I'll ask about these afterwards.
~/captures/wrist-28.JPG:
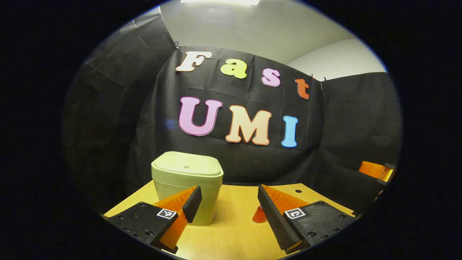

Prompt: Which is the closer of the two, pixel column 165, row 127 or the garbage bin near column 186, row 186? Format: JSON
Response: {"result": "garbage bin near column 186, row 186"}

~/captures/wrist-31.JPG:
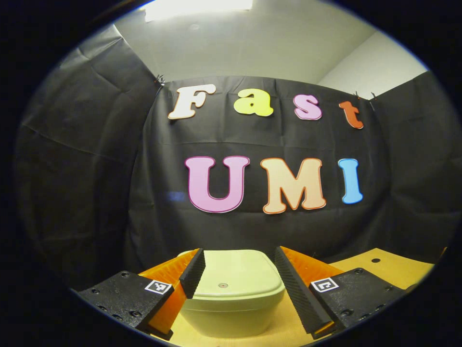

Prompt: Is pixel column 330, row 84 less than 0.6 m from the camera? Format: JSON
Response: {"result": false}

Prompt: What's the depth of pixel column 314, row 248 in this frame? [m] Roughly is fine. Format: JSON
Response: {"result_m": 0.62}

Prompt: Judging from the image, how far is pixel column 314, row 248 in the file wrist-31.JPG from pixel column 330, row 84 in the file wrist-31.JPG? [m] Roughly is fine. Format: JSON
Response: {"result_m": 1.91}

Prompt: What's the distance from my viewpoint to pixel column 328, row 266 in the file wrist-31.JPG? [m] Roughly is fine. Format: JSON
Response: {"result_m": 0.08}

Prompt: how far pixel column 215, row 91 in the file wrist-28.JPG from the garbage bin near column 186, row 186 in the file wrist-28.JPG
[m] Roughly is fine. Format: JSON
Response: {"result_m": 0.73}

